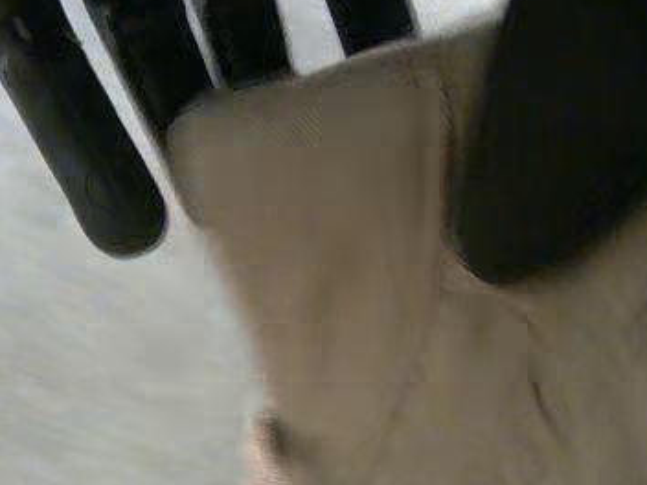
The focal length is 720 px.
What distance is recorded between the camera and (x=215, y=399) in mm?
768

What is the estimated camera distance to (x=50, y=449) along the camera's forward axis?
64.2 centimetres

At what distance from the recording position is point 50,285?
0.734 m

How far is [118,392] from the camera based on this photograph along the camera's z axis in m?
0.710

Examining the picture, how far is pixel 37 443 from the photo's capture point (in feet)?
2.096

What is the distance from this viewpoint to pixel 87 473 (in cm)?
64.9

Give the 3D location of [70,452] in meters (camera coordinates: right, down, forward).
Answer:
(-0.228, 0.190, 0.650)

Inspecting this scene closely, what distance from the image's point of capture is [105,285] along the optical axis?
770 millimetres

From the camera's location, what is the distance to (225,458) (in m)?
0.735

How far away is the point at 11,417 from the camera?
0.639 metres
